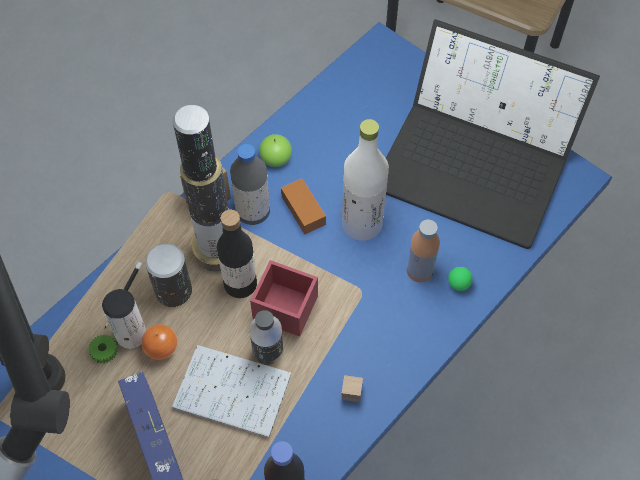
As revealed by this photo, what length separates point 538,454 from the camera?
7.476 feet

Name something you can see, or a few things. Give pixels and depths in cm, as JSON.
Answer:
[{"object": "bottle", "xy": [236, 257], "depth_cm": 158.8}]

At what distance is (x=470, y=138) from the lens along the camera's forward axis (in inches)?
73.68

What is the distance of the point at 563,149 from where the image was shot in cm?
183.1

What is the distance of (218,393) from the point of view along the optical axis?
5.299ft

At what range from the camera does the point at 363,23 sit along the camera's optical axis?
294.0cm

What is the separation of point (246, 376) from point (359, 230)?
33.6 centimetres

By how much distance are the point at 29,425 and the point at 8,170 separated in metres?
1.589

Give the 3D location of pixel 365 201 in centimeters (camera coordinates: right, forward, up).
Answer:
(7.8, 165.3, 6.6)

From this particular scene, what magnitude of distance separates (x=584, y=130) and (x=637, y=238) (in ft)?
1.203

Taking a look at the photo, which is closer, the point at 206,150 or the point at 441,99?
the point at 206,150

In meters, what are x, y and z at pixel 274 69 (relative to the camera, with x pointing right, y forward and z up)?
(-0.135, 2.851, 0.506)

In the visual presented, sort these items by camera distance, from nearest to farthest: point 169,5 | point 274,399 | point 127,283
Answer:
point 274,399 → point 127,283 → point 169,5

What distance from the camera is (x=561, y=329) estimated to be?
2.438m

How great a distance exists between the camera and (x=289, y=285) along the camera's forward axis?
5.608ft

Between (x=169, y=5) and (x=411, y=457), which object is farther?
(x=169, y=5)

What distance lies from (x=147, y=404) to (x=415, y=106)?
0.801m

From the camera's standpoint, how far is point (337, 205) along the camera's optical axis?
5.938 ft
